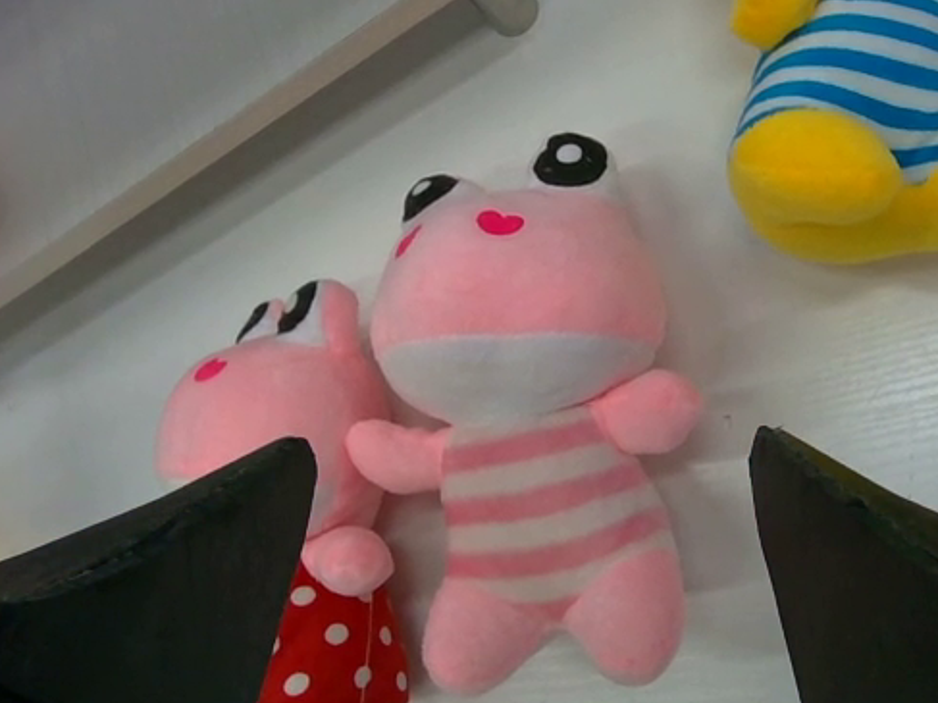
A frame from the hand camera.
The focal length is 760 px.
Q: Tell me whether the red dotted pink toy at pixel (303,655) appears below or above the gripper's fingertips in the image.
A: Below.
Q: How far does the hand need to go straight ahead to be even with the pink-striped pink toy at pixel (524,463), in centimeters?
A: 5.3
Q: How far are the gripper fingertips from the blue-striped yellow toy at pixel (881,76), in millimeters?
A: 165
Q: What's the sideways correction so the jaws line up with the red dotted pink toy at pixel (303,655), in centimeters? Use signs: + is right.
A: -8.5
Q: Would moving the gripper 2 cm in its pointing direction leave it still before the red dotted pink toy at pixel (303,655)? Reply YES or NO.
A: NO.
